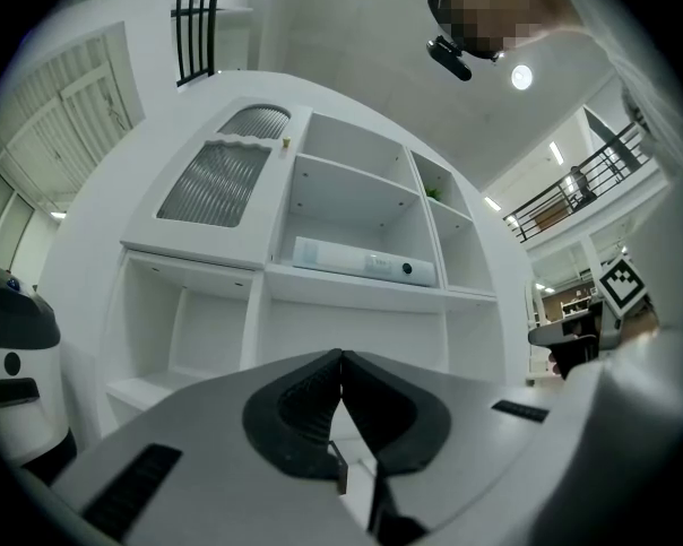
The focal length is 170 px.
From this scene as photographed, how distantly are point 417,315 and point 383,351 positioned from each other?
19.9 cm

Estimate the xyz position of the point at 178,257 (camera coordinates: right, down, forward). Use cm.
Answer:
(-27.5, -2.5, 22.0)

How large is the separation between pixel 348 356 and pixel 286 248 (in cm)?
49.4

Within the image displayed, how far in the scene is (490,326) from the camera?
0.473 meters

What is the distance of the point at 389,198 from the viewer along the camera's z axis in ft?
1.678

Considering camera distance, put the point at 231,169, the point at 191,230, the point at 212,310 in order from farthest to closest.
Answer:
the point at 212,310
the point at 231,169
the point at 191,230

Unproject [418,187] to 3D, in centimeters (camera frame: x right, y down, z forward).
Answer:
(26.0, -28.6, 50.6)

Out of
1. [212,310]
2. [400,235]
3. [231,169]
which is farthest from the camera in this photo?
[400,235]

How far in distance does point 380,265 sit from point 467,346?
0.541m

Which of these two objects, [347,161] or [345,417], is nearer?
[345,417]

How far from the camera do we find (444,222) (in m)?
0.600

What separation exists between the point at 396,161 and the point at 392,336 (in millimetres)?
706

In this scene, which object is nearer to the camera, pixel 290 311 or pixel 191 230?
pixel 191 230

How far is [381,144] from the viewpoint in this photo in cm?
60.5

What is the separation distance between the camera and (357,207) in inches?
21.93

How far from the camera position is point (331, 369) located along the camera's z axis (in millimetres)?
91

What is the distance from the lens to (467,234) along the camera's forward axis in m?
0.593

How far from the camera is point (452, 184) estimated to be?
0.669 metres

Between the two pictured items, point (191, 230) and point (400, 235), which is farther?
point (400, 235)

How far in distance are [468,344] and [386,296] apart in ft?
1.501

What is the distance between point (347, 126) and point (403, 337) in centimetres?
82.2

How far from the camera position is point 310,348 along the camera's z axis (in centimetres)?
45.5

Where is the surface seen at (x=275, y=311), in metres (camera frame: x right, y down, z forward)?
(-0.185, 0.109, 0.455)
